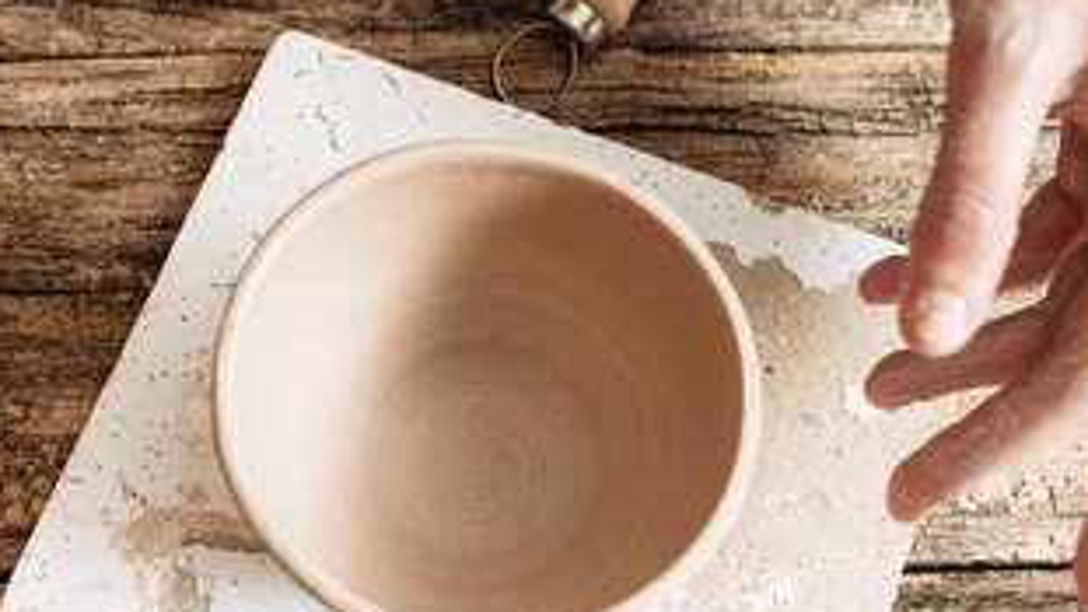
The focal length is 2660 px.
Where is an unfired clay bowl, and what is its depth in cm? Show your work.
Location: (488, 396)
Edges: (222, 347), (753, 452)
Size in the image = sqrt((753 - 222)**2 + (452 - 347)**2) = 541 px
Real size ~ 13.7 cm
Depth = focal length * real size / size in the image = 2660 * 13.7 / 541 = 67.4 cm
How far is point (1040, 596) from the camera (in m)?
0.691
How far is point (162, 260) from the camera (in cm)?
72.1
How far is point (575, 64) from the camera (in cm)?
73.6
